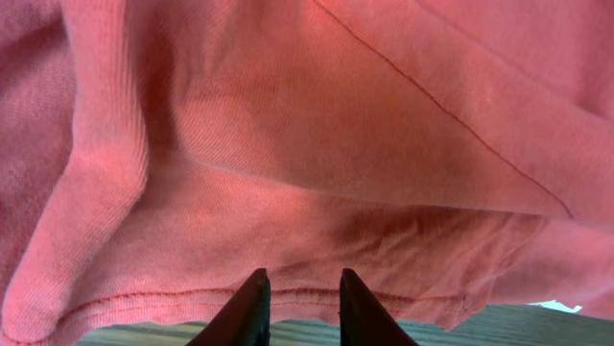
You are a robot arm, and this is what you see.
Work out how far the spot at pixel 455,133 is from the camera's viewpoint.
12.2 cm
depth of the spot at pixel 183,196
10.8 cm
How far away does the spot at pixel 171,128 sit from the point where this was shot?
9.1 cm
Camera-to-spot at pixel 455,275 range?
13.9 cm
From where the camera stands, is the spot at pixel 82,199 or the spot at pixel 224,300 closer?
the spot at pixel 82,199
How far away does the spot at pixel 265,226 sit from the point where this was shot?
12.0 cm
